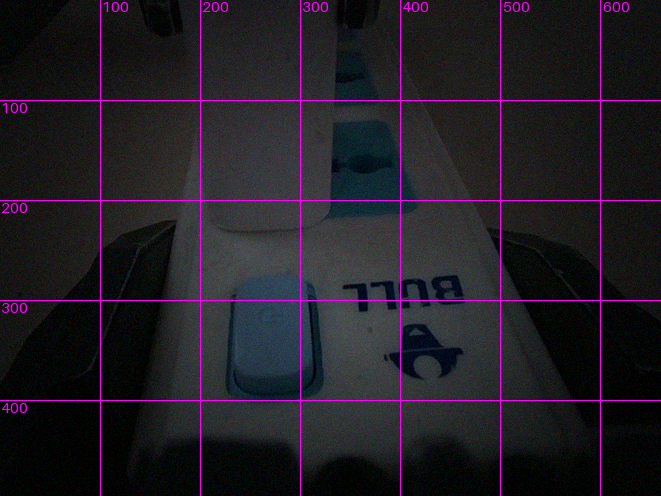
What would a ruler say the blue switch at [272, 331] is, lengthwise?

approximately 17 mm

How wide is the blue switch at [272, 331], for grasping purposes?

approximately 11 mm

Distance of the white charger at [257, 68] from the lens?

approximately 73 mm

